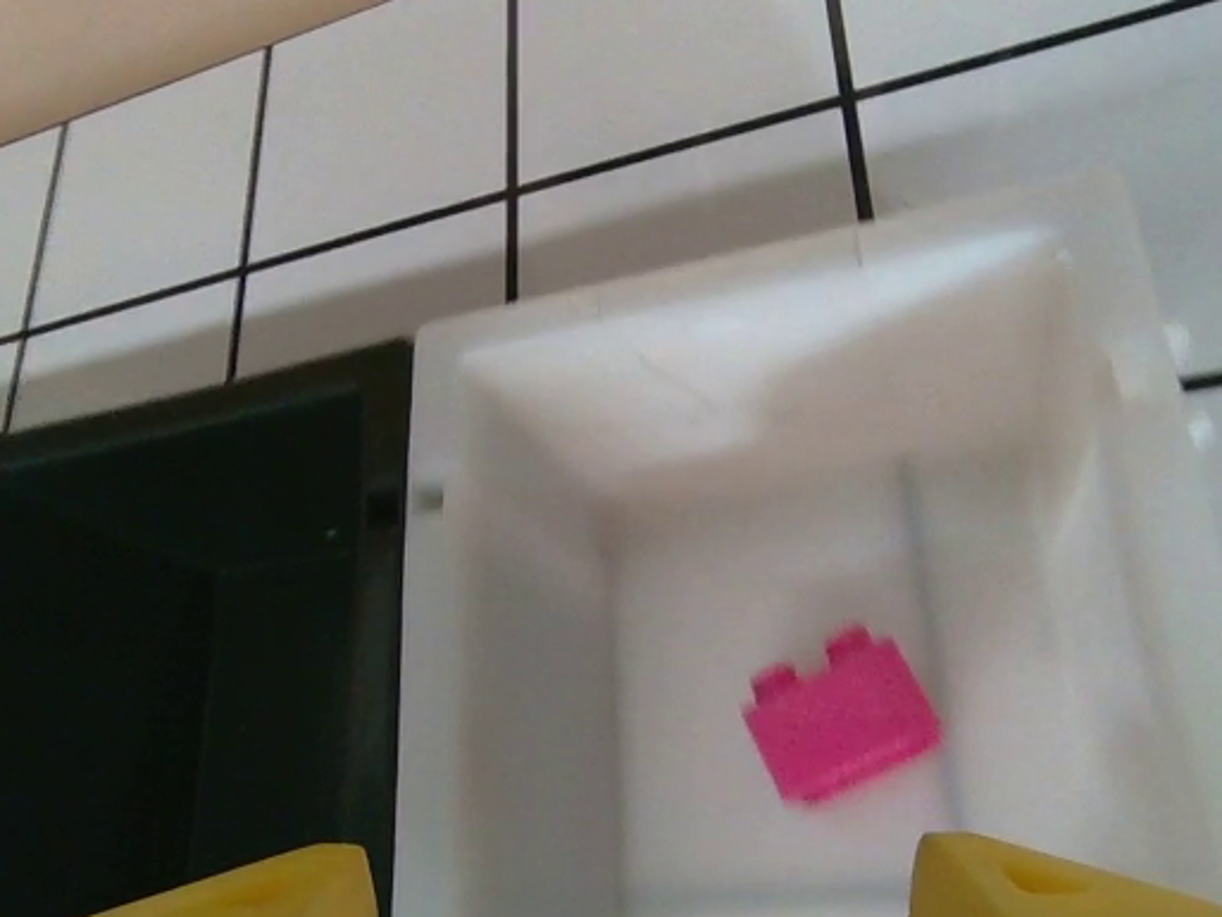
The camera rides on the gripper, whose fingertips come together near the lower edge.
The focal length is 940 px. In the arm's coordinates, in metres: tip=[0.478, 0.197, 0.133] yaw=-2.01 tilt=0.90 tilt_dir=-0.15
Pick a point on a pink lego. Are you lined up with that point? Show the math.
Pink lego: pixel (832, 730)
Going straight down, the gripper lands at: (825, 904)
Offset right in the image ≈ 0.009 m
Offset up in the image ≈ 0.030 m
Image right, in the arm's axes = (cos(yaw), sin(yaw)) = (cos(-2.01), sin(-2.01)) = (-0.425, -0.905)
Image up, in the arm's axes = (-sin(yaw), cos(yaw)) = (0.905, -0.425)
Move = offset right * image right + offset up * image up = 0.009 * (-0.425, -0.905) + 0.030 * (0.905, -0.425) = (0.023, -0.021) m
Goal = tip + move = (0.478, 0.197) + (0.023, -0.021) = (0.501, 0.176) m
Distance to move = sqrt(0.023^2 + (-0.021)^2) = 0.031 m
Lined up (within 0.02 m)? 0.031 >= 0.02, so no
